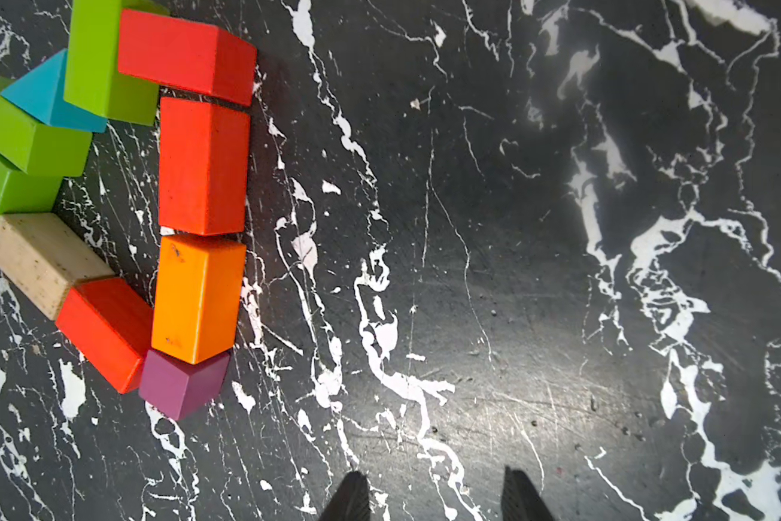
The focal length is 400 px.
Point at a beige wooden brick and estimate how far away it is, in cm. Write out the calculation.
Pixel: (37, 251)
Edge pixels: (2, 215), (72, 286)
Apparent size = √((72 − 2)² + (286 − 215)²) = 100 px
Real size ≈ 5.9 cm
Distance from the camera = focal length × real size / apparent size = 400 × 5.9 / 100 = 23.6 cm
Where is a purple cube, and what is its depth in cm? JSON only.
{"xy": [176, 385], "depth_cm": 21.5}
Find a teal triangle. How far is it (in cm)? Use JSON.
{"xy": [37, 91], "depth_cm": 21.1}
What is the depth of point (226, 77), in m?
0.19
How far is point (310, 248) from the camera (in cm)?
21.8
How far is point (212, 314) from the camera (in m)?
0.21
